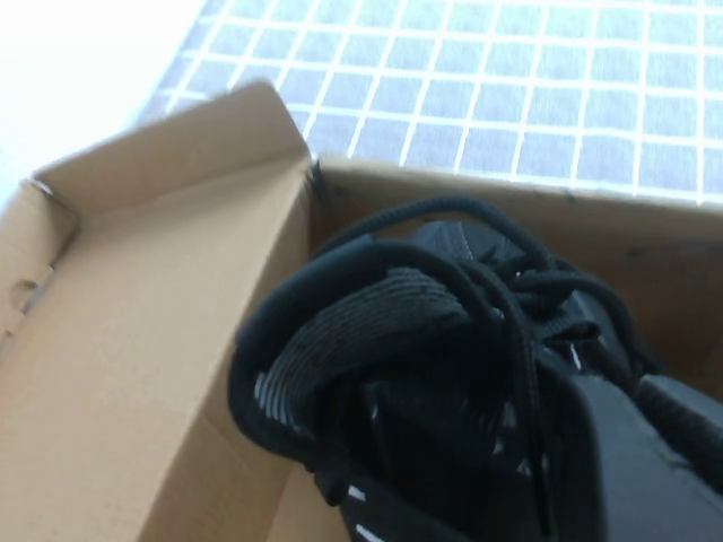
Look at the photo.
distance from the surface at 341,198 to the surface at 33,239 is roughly 210mm
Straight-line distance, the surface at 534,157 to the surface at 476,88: 80mm.
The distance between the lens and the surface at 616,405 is 97mm.
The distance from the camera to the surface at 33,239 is 419mm.
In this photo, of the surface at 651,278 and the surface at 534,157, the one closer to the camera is the surface at 651,278.
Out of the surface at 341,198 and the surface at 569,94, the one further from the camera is the surface at 569,94.
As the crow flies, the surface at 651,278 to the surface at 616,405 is 239mm.
